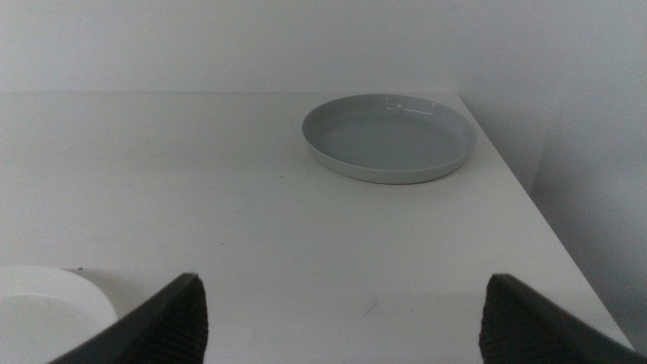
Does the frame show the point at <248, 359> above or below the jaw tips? below
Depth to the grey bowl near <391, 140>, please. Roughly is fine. 514 millimeters
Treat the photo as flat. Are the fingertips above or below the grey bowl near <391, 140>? below
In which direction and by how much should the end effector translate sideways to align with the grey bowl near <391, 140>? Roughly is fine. right by 68 millimeters
